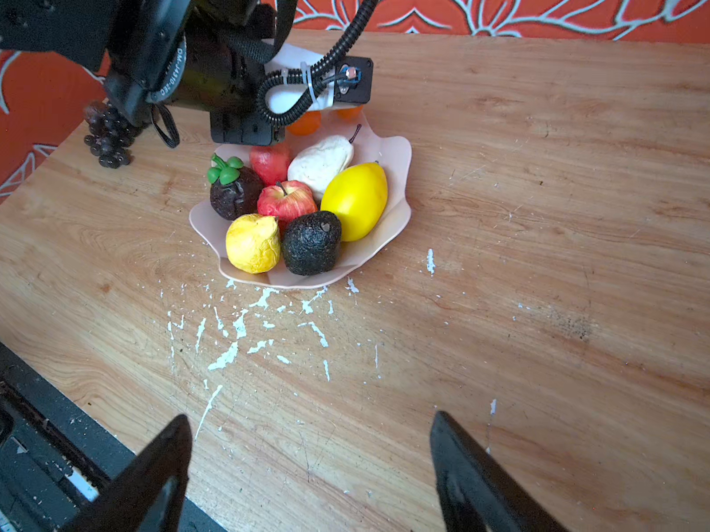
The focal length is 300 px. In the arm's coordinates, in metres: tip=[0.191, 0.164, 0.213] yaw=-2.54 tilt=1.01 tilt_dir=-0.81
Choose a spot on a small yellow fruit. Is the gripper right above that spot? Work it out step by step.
Small yellow fruit: pixel (255, 231)
Spot straight below the gripper: (363, 435)
Gap right in the image ≈ -0.079 m
Gap up in the image ≈ 0.156 m
Image right, in the arm's axes = (cos(yaw), sin(yaw)) = (cos(-2.54), sin(-2.54)) = (-0.824, -0.566)
Image up, in the arm's axes = (-sin(yaw), cos(yaw)) = (0.566, -0.824)
Move = gap right × image right + gap up × image up = -0.079 × (-0.824, -0.566) + 0.156 × (0.566, -0.824) = (0.153, -0.084) m
Goal = tip + move = (0.191, 0.164) + (0.153, -0.084) = (0.344, 0.080) m
Distance to move = √(0.153² + (-0.084)²) = 0.175 m
Lined up (within 0.02 m)? 0.175 ≥ 0.02, so no
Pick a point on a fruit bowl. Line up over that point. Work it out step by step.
Fruit bowl: pixel (388, 150)
Spot straight below the gripper: (363, 435)
Gap right in the image ≈ 0.057 m
Gap up in the image ≈ 0.270 m
Image right, in the arm's axes = (cos(yaw), sin(yaw)) = (cos(-2.54), sin(-2.54)) = (-0.824, -0.566)
Image up, in the arm's axes = (-sin(yaw), cos(yaw)) = (0.566, -0.824)
Move = gap right × image right + gap up × image up = 0.057 × (-0.824, -0.566) + 0.270 × (0.566, -0.824) = (0.106, -0.255) m
Goal = tip + move = (0.191, 0.164) + (0.106, -0.255) = (0.297, -0.091) m
Distance to move = √(0.106² + (-0.255)²) = 0.276 m
Lined up before the move (within 0.02 m)? 0.276 ≥ 0.02, so no
